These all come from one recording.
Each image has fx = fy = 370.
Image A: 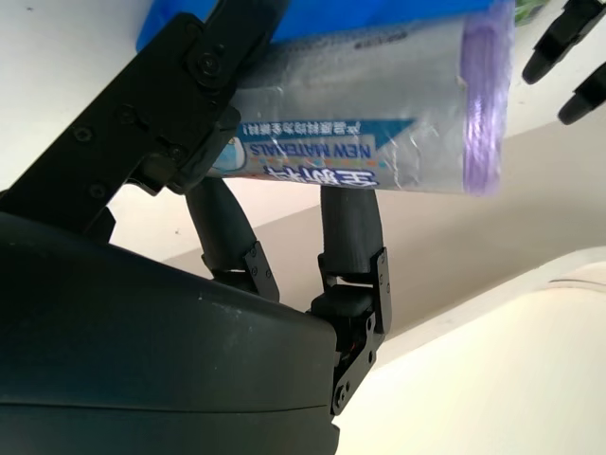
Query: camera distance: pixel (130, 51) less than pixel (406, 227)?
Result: Yes.
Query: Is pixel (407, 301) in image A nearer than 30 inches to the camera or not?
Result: Yes.
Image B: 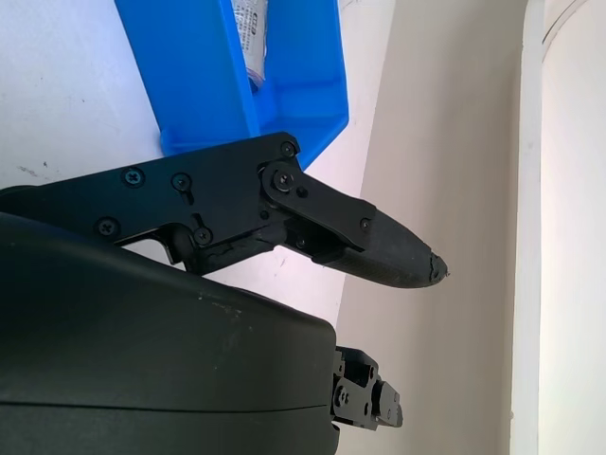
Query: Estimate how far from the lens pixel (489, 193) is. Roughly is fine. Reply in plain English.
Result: The depth at pixel (489, 193) is 20 inches.
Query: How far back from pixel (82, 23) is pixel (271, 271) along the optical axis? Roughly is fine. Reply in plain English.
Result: Taking pixel (82, 23) as the reference, pixel (271, 271) is farther away by 7 inches.
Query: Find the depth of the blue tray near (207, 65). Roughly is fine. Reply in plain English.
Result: Relative to the camera, the blue tray near (207, 65) sits at a depth of 7 inches.
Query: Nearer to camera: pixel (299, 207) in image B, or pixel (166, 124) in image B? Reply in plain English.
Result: Depth-wise, of pixel (299, 207) in image B and pixel (166, 124) in image B, the nearer is pixel (299, 207) in image B.
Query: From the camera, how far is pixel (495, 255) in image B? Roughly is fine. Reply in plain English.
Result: The z-distance from the camera to pixel (495, 255) in image B is 19 inches.
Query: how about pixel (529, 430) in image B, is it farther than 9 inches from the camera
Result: Yes.
